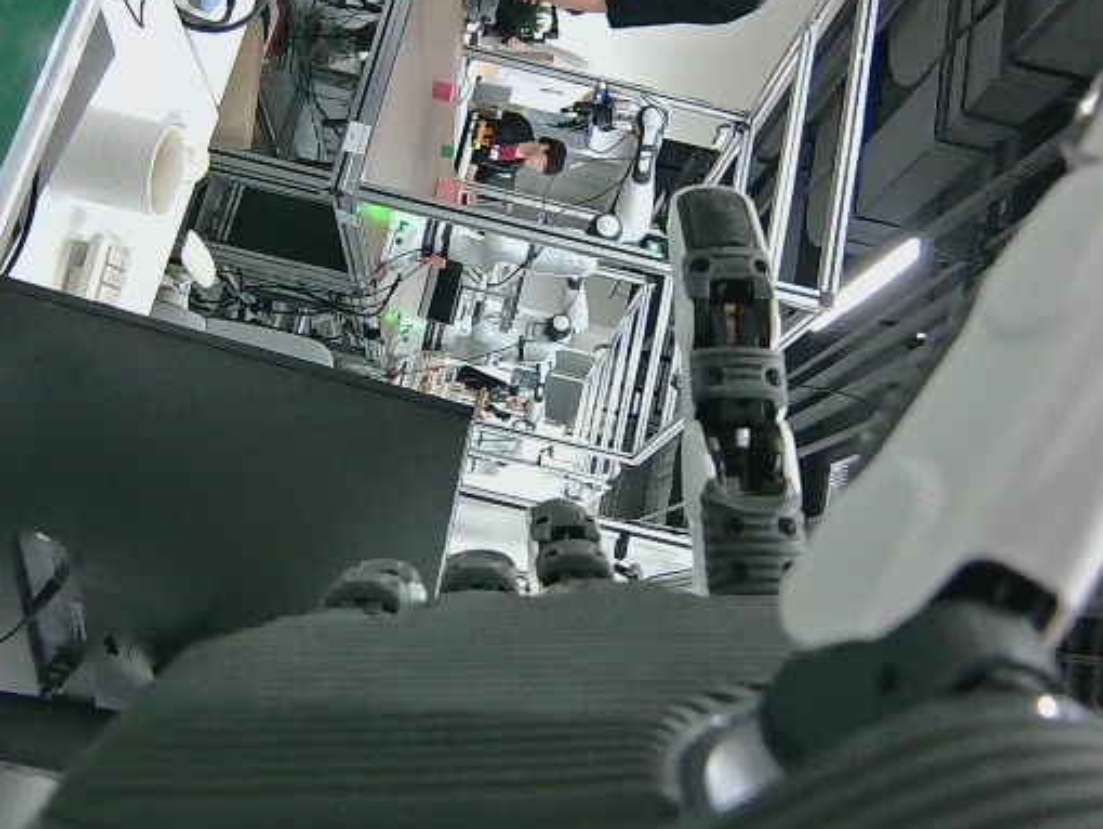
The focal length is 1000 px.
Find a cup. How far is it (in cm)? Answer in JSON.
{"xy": [124, 161], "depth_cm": 86.2}
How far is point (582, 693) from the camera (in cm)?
10.4
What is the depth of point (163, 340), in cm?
51.9
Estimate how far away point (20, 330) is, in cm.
53.1
